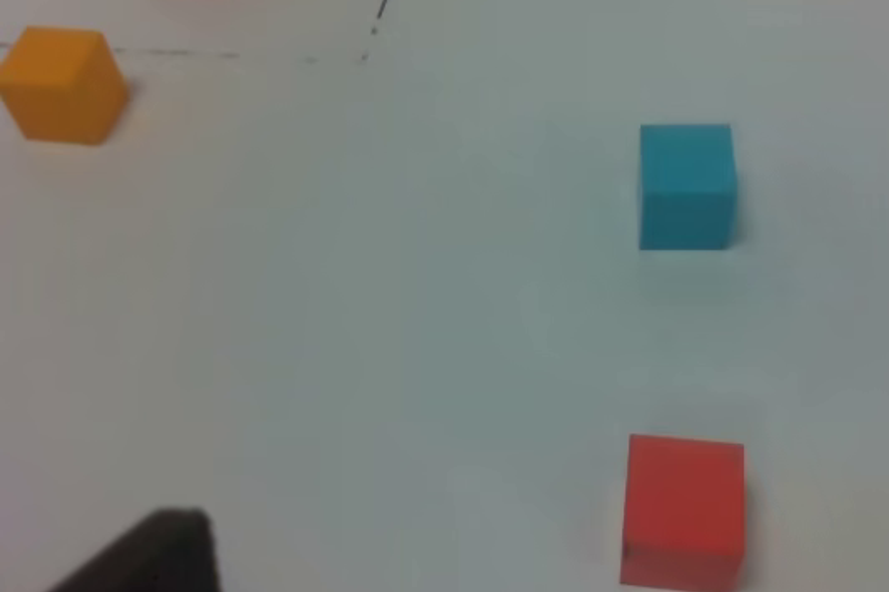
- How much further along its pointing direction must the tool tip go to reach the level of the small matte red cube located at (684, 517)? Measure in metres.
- About 0.177 m
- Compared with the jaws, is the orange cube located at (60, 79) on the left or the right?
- Left
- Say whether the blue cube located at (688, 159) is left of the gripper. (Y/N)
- N
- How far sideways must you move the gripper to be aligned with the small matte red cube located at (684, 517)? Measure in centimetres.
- 5.1 cm right
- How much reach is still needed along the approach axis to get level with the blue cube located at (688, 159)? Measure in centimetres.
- About 32.1 cm
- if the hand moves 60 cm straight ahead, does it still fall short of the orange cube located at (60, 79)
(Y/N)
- N
